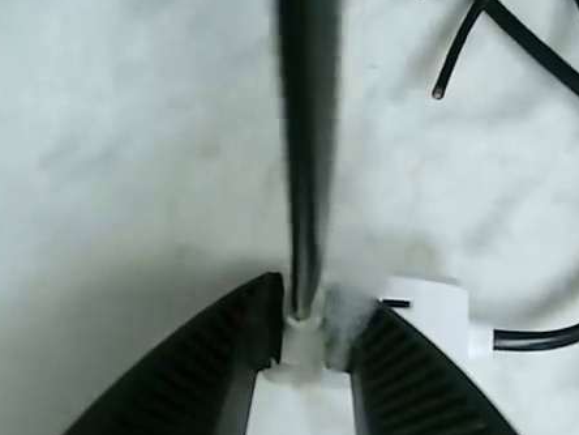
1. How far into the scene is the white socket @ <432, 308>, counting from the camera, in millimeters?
~148mm
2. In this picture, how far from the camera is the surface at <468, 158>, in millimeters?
~169mm
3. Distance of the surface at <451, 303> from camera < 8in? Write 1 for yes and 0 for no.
1
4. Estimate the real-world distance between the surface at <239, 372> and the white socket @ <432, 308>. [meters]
~0.061m
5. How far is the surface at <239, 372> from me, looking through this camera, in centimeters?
~10.8cm
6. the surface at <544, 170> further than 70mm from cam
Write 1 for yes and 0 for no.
1
